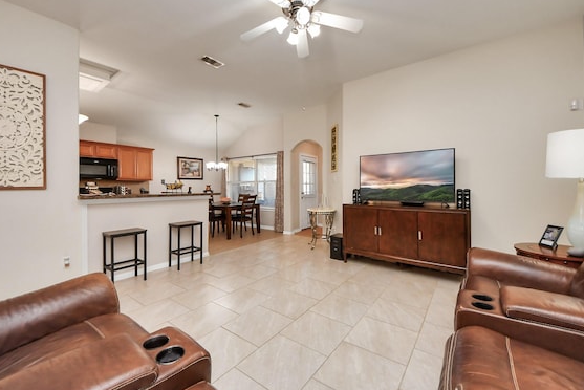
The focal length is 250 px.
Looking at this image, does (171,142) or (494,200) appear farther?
(171,142)

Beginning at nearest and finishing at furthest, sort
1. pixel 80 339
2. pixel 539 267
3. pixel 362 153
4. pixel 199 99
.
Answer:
pixel 80 339, pixel 539 267, pixel 362 153, pixel 199 99

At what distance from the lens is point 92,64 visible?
11.7ft

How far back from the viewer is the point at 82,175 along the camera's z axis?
5132 millimetres

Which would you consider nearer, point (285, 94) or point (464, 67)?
point (464, 67)

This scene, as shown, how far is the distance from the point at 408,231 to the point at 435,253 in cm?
39

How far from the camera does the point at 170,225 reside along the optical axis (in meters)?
3.62

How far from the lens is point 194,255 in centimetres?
405

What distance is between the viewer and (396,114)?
12.2 feet

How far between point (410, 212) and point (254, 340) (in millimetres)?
2424

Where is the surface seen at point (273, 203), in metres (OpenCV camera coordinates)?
(-0.53, 0.23, 6.93)

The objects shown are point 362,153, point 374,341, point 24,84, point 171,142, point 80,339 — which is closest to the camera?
point 80,339

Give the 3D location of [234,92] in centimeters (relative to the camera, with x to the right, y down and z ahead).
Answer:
(-109, -194, 465)

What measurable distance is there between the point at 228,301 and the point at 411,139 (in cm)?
321

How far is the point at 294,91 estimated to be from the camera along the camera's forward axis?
4618 mm

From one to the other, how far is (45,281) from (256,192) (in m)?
5.05

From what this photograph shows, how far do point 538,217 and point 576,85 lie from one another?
1453 millimetres

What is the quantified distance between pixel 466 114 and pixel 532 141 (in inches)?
29.1

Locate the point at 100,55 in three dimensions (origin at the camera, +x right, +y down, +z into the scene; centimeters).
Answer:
(-258, -188, 326)

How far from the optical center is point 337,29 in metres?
2.72

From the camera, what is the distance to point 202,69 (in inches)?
146

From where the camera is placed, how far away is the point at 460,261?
9.88 ft
